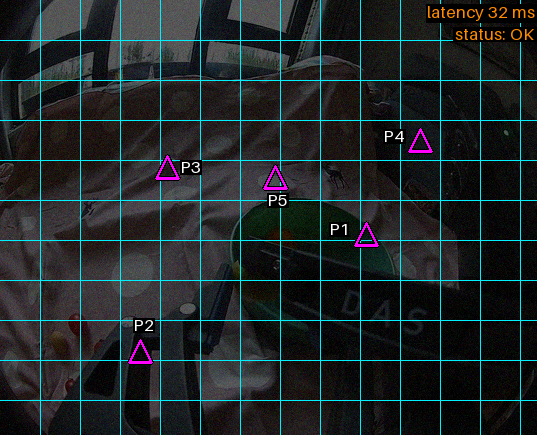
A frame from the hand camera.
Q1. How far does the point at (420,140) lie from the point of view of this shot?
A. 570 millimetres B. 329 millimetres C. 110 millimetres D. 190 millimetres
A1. A

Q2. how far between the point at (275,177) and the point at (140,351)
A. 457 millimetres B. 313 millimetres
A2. A

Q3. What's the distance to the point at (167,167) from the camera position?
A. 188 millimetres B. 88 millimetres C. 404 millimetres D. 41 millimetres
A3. C

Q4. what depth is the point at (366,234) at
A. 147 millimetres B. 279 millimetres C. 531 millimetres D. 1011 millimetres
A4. B

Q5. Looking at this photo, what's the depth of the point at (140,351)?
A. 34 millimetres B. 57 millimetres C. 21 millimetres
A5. B

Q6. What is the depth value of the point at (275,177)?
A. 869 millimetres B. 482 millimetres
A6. B

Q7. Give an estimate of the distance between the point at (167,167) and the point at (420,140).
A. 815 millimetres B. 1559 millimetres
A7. A

